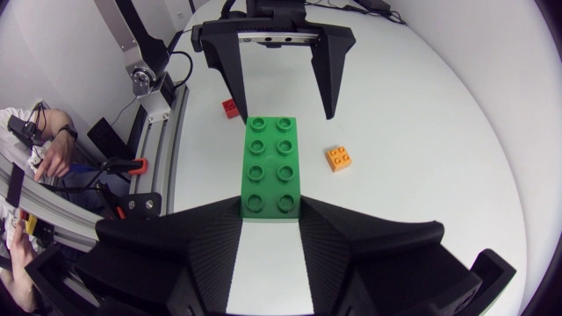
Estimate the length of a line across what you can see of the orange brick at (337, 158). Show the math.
Physical size ≈ 3.4 cm
Edge pixels: (328, 162), (348, 154)
Size in the image = sqrt((348 - 328)^2 + (162 - 154)^2) = 22 px
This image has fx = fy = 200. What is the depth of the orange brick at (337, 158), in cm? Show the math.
Depth = focal length * physical size / size in the image = 200 * 3.4 / 22 = 30.9 cm
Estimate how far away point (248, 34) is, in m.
0.161
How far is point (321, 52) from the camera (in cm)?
16.9
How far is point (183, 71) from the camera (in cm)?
50.2
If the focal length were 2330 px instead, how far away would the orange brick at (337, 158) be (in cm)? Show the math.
Depth = focal length * physical size / size in the image = 2330 * 3.4 / 22 = 360.1 cm
